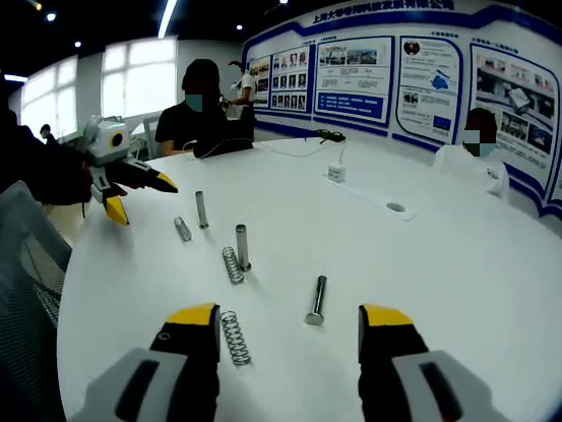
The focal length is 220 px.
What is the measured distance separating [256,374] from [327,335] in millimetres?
74

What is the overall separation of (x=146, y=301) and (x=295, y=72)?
11.344 feet

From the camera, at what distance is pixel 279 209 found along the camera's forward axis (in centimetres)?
37.4

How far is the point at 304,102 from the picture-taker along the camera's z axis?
2858 millimetres

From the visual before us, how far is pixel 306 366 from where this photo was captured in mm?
141

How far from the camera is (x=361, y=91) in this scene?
2.046 metres

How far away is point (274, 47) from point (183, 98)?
2133 mm

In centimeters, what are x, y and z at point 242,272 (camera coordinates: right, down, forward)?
(-4.5, 7.0, 23.7)

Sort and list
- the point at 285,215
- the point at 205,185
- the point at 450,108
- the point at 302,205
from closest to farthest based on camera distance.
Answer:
the point at 285,215
the point at 302,205
the point at 205,185
the point at 450,108

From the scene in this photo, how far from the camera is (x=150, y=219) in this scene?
1.084 feet

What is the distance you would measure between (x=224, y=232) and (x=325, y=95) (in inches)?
109.18

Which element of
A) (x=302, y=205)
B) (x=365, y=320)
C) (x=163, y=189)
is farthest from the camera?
(x=302, y=205)

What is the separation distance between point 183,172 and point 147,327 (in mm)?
468

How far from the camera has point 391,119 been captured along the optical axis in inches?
73.85

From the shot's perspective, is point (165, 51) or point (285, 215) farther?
point (165, 51)

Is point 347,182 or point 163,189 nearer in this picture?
point 163,189

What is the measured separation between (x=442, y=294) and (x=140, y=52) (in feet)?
16.688

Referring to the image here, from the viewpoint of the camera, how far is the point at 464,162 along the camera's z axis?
0.810 meters

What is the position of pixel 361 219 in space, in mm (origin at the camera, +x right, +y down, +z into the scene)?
(139, 15, 355)

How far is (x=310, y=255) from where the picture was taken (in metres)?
0.269

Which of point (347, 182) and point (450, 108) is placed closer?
point (347, 182)

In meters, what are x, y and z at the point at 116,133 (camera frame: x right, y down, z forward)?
(-0.248, -0.113, 0.235)

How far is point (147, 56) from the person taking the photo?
2813mm
